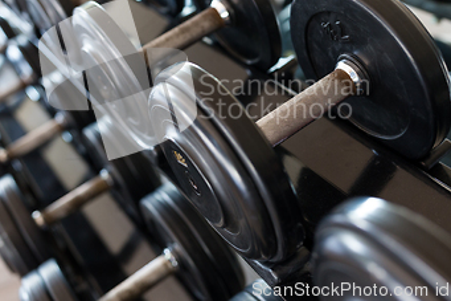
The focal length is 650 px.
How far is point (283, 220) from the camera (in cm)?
53.7
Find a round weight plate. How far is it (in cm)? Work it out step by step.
Position in the image: (225, 163)
Opposite edges: (165, 70), (285, 257)
Apparent size = √((285 - 165)² + (257 - 70)²) = 222 px
Physical size ≈ 18.3 cm
Distance = focal length × physical size / apparent size = 650 × 18.3 / 222 = 53.6 cm
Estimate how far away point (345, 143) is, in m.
0.678
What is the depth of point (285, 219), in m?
0.537
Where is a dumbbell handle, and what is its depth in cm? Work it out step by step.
Position in the image: (310, 104)
Opposite edges: (265, 135), (356, 72)
Apparent size = √((356 - 265)² + (135 - 72)²) = 111 px
Physical size ≈ 10.9 cm
Distance = focal length × physical size / apparent size = 650 × 10.9 / 111 = 63.8 cm
